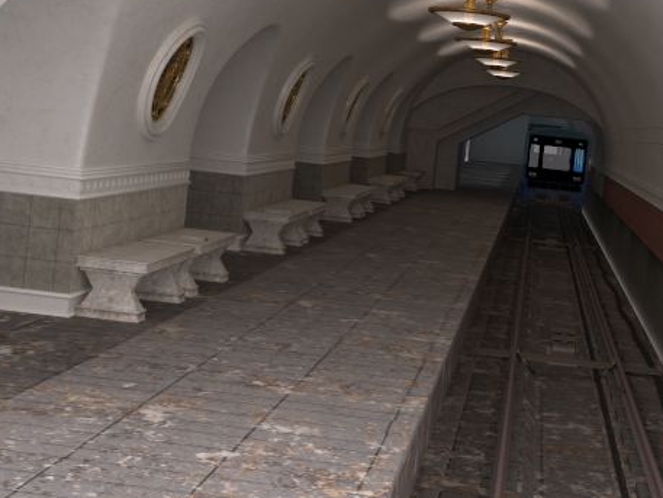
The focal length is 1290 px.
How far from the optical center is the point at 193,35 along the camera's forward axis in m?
12.1

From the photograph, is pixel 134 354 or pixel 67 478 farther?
pixel 134 354

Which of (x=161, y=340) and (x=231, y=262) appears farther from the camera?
(x=231, y=262)

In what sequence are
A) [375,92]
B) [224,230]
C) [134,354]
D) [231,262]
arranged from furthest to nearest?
[375,92], [224,230], [231,262], [134,354]

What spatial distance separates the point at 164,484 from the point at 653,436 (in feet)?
25.1

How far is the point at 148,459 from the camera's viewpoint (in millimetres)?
6933

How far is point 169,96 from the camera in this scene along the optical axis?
41.2 feet

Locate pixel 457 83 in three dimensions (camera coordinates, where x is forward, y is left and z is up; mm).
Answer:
(34514, -3410, 4471)

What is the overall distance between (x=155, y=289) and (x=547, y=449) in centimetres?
406

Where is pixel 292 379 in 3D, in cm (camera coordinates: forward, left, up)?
(922, 27, -91)

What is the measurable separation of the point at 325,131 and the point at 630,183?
6.42m

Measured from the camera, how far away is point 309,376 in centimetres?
937

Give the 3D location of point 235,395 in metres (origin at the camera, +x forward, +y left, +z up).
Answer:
(8.57, 0.62, -0.95)

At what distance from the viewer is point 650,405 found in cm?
1446

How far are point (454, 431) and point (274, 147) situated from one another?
22.9ft

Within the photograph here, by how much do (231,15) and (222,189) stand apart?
4037mm

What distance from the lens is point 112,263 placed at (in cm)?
1087

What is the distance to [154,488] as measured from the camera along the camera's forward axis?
6444 millimetres

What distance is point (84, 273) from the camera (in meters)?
11.2

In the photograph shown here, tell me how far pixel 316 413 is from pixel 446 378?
2.99 metres

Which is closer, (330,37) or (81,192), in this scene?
(81,192)

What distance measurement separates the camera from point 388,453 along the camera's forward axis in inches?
293

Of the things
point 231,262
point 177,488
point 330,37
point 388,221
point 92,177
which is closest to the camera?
point 177,488
